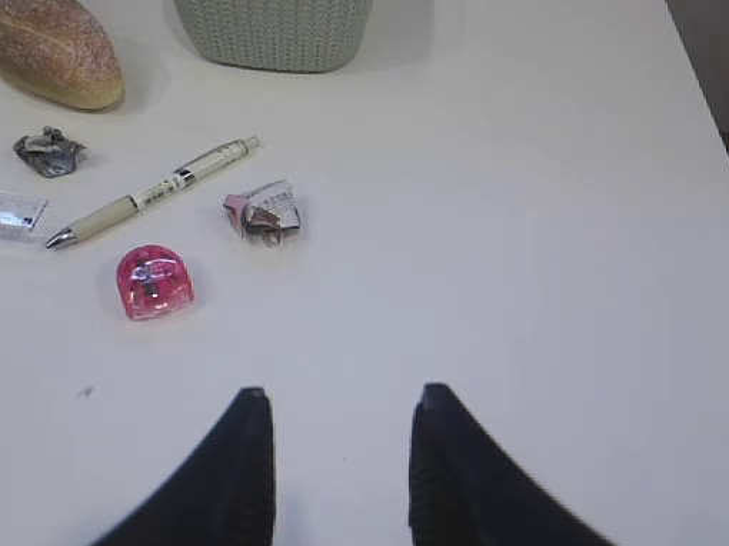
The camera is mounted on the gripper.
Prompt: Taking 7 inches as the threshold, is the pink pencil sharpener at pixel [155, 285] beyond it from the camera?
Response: Yes

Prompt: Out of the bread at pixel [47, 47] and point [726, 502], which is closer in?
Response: Point [726, 502]

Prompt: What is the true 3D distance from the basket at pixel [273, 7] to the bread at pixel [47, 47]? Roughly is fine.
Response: 6 inches

